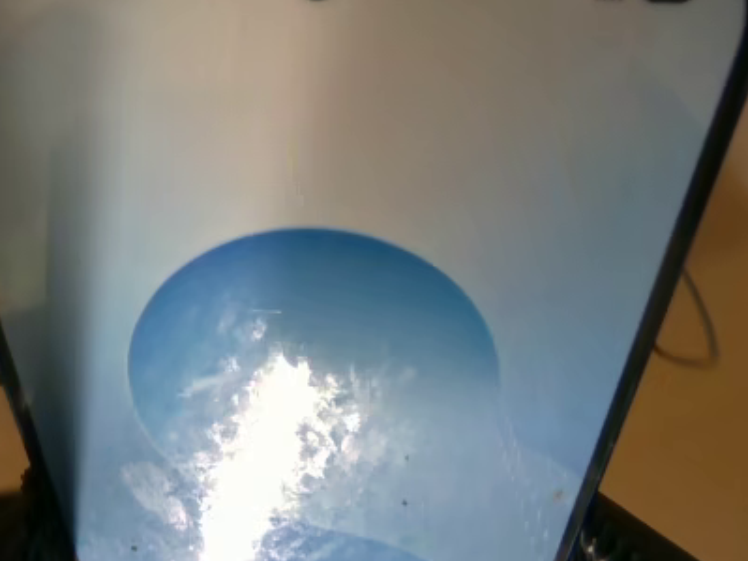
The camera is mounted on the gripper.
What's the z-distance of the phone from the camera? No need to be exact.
6 cm
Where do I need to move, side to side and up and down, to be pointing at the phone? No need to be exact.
Right: 0 cm, up: 6 cm
